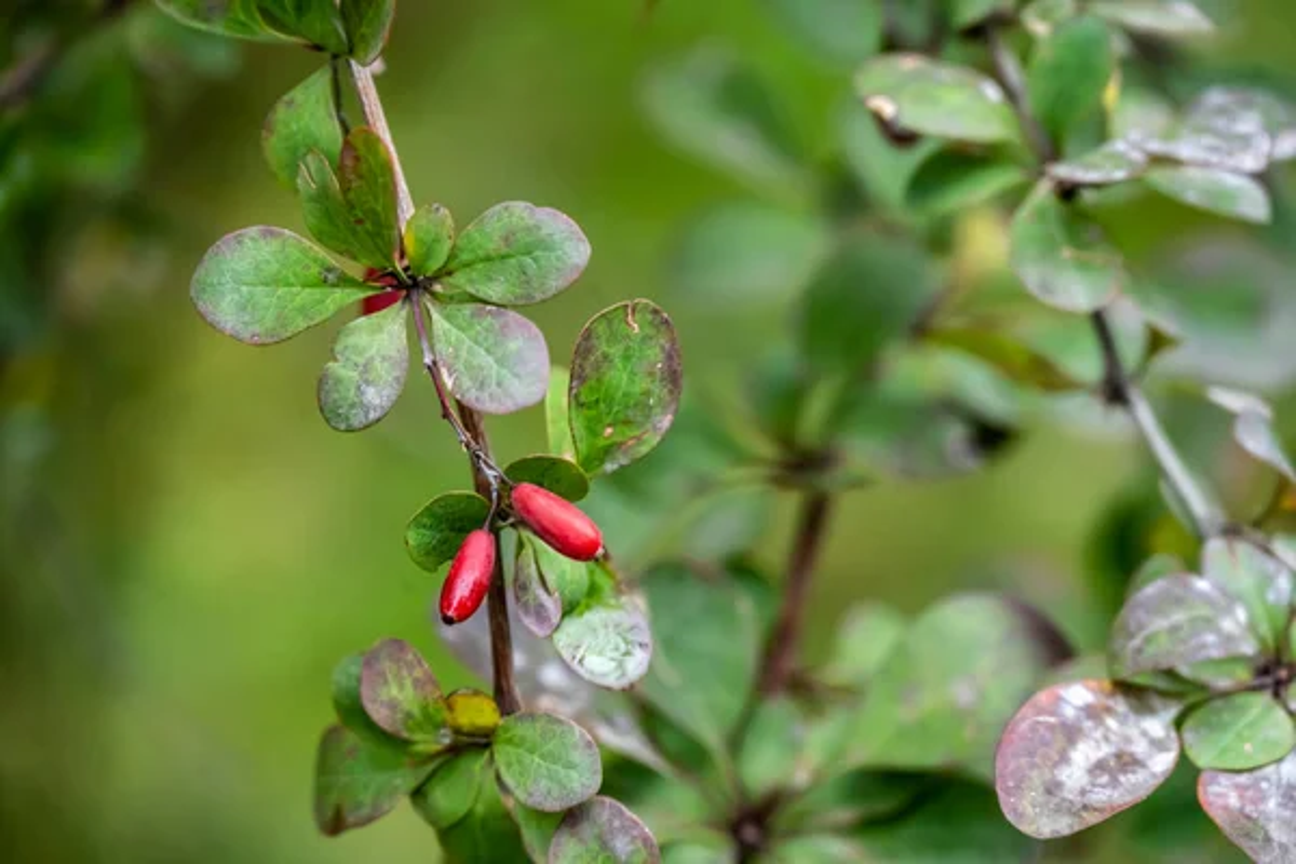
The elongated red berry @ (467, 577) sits 200 mm from the camera.
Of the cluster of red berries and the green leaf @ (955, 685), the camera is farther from the green leaf.
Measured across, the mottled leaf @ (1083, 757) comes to 15 mm.
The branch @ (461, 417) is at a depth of 212 mm.
